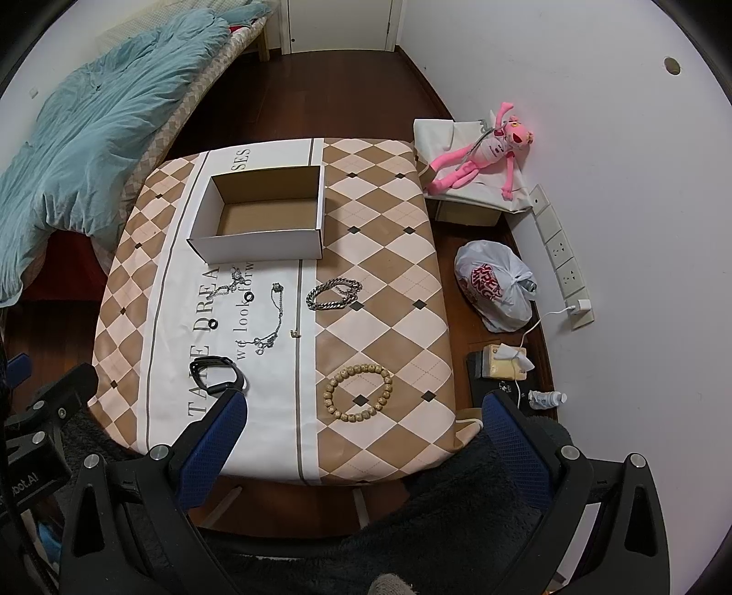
The segment joining the empty white cardboard box at column 260, row 219 and the pendant at column 265, row 343 has a length of 20 cm.
The segment joining the black wristband at column 215, row 375 and the white plastic bag at column 496, row 285 has a length of 67 cm.
The segment joining the wall power strip at column 563, row 256 and the pink plush toy at column 485, row 154 has a length of 41 cm.
The segment joining the tissue box at column 501, row 365 and the point at column 457, row 323 has a length of 19 cm.
The segment joining the point at column 556, row 402 and the point at column 137, row 323 has a length of 97 cm.
